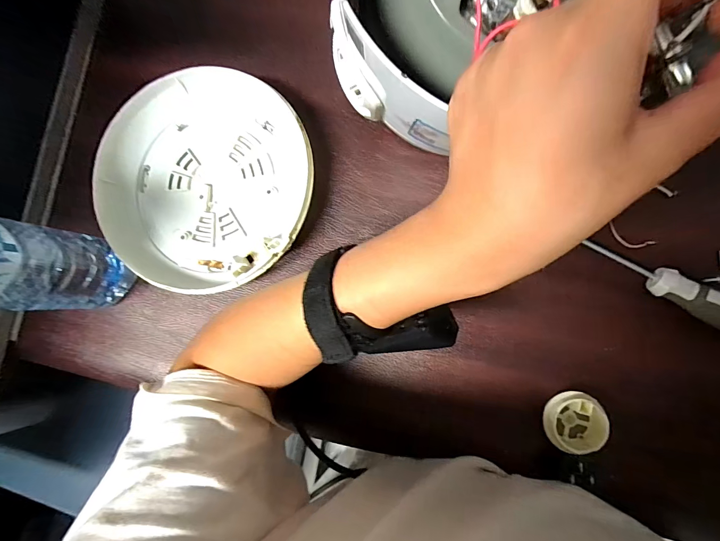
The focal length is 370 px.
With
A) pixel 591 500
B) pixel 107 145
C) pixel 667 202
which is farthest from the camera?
pixel 107 145

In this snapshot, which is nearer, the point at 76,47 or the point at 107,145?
the point at 107,145

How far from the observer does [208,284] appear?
33.9 centimetres

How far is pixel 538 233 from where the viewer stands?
0.145 metres

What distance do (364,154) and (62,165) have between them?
1.072ft

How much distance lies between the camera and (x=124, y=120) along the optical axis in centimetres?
34.3

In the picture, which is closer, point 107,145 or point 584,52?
point 584,52

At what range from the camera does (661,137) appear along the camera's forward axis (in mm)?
125

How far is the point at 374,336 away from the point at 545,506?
158 mm

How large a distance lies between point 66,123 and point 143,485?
1.295 feet

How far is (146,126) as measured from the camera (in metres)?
0.359

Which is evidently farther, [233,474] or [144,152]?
[144,152]

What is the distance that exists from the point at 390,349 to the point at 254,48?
1.640 feet

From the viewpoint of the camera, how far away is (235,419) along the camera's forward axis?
9.00 inches

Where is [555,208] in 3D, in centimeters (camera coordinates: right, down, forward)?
(7.3, -2.3, 13.7)

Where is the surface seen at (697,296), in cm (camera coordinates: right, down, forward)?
(26.1, 2.0, 28.5)

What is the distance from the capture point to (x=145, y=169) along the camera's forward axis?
37.5 centimetres

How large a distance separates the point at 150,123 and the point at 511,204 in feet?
1.185

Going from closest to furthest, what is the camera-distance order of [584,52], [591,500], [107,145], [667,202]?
[584,52] < [591,500] < [667,202] < [107,145]

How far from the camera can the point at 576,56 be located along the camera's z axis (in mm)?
112

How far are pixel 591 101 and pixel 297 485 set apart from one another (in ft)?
0.946

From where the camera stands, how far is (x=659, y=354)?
0.303m

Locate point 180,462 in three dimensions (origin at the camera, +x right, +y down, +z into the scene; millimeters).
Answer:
(-97, 103, 198)
